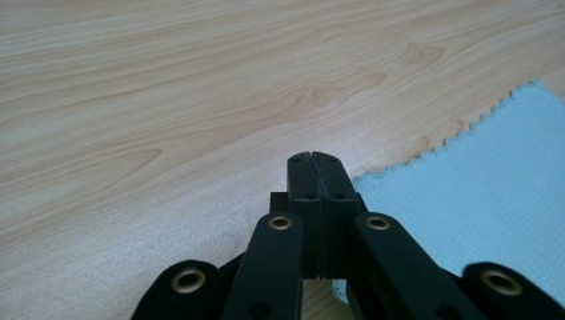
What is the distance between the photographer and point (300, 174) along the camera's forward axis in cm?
10.0

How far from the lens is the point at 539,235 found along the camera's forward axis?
0.524 feet

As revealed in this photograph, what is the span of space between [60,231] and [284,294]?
131 mm

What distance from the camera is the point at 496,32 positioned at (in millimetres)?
261

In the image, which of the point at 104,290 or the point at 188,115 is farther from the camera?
the point at 188,115

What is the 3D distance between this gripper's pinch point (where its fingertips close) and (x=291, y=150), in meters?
0.059

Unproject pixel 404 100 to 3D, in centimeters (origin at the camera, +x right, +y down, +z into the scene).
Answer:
(8.5, -4.2, 20.2)

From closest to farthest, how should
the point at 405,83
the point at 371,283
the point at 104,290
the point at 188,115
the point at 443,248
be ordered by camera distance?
the point at 371,283, the point at 104,290, the point at 443,248, the point at 188,115, the point at 405,83

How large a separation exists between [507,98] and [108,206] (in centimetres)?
27.5

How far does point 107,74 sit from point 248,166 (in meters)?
0.112

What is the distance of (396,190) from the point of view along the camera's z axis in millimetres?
164

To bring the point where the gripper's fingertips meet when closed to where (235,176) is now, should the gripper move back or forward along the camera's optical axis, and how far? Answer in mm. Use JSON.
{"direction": "forward", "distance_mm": 44}

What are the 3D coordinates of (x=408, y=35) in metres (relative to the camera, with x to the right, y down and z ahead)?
(0.106, -0.106, 0.243)

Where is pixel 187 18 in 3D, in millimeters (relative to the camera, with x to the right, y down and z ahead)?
(-74, -110, 222)

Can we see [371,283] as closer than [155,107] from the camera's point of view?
Yes

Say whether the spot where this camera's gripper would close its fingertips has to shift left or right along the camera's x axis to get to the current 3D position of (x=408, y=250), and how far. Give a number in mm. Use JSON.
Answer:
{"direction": "right", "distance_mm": 19}

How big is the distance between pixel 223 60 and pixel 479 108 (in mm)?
186

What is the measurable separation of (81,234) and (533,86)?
32.0cm

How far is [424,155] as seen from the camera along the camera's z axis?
7.07 inches

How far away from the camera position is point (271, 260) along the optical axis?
2.44 inches

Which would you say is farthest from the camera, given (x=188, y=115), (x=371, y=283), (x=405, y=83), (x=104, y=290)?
(x=405, y=83)

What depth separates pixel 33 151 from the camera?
0.498ft

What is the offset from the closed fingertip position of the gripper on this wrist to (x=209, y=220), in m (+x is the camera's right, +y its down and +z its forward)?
(-0.046, 0.022, 0.030)

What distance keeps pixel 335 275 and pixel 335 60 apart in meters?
0.172

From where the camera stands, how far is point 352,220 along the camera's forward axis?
0.078 metres

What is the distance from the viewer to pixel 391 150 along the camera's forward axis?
0.179m

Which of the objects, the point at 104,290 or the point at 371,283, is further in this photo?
the point at 104,290
